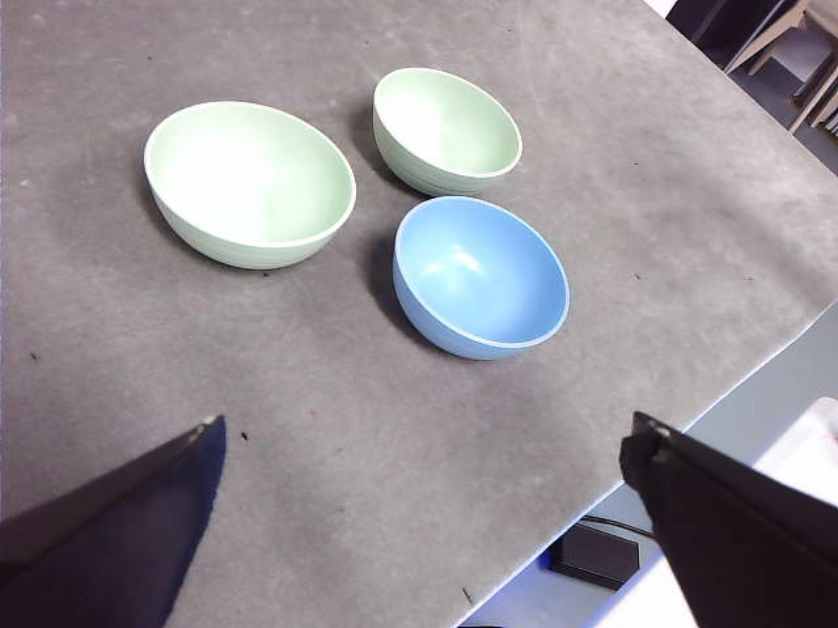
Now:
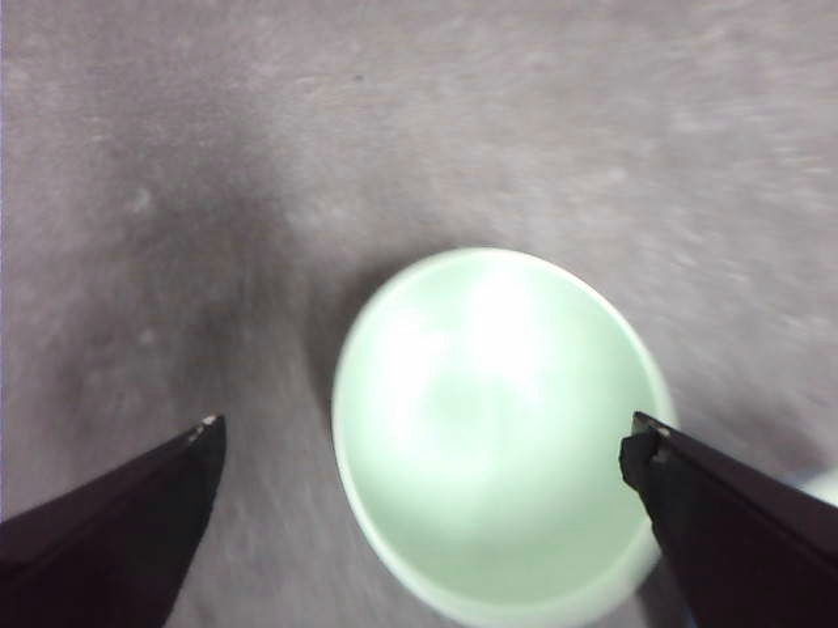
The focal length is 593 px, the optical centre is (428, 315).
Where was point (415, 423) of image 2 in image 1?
[213, 222]
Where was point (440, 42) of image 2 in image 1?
[200, 39]
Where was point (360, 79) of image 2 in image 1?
[146, 57]
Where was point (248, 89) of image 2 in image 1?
[68, 64]
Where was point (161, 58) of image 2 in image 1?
[6, 51]
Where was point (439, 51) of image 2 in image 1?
[200, 43]
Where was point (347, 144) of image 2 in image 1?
[142, 89]
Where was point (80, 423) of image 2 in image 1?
out of view
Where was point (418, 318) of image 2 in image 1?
[199, 151]
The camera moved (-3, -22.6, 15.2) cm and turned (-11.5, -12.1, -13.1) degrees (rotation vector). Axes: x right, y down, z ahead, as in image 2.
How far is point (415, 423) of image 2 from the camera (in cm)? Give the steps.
Same point in image 1: (213, 222)
Lens distortion: small
Corrected for the turn = (213, 222) rotated by (11.5, 12.1, 13.1) degrees = (377, 69)
Parallax in y = 69 - 423 = -354 px
Pixels from centre = 69 - 315 = -246 px
Depth = (focal length * move down - pixels from centre * move ahead) / parallax = (593 * (-22.6) - (-246) * 15.2) / (-354) = (-13401.8 - (-3739.2)) / (-354) = -9662.6 / (-354) = 27.3 cm
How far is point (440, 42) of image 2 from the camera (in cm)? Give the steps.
Same point in image 1: (200, 39)
Lens distortion: small
Corrected for the turn = (200, 39) rotated by (11.5, 12.1, 13.1) degrees = (401, -140)
Parallax in y = -140 - 42 = -182 px
Pixels from centre = -140 - 315 = -455 px
Depth = (focal length * move down - pixels from centre * move ahead) / parallax = (593 * (-22.6) - (-455) * 15.2) / (-182) = (-13401.8 - (-6916)) / (-182) = -6485.8 / (-182) = 35.6 cm
